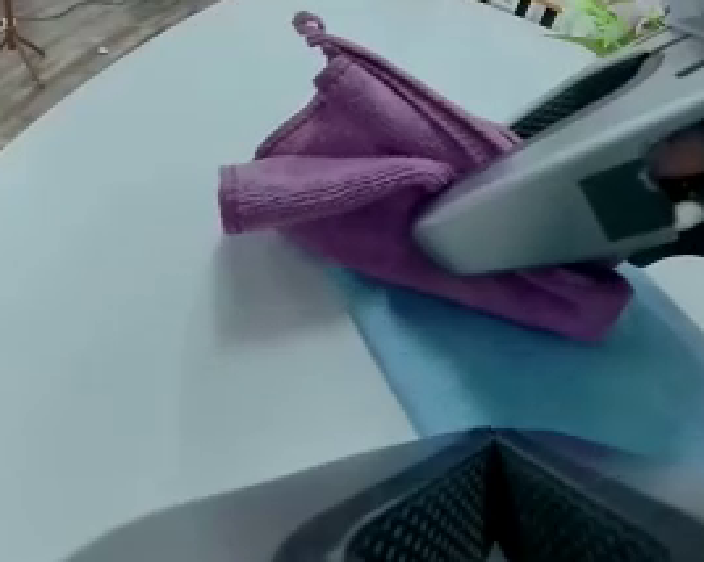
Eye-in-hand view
Tell me the distance from the camera to the blue cover at (558, 384).
5.0 inches
depth from camera for the surface at (337, 387)
5.1 inches
From the camera, how far is the surface at (187, 103)?
8.8 inches
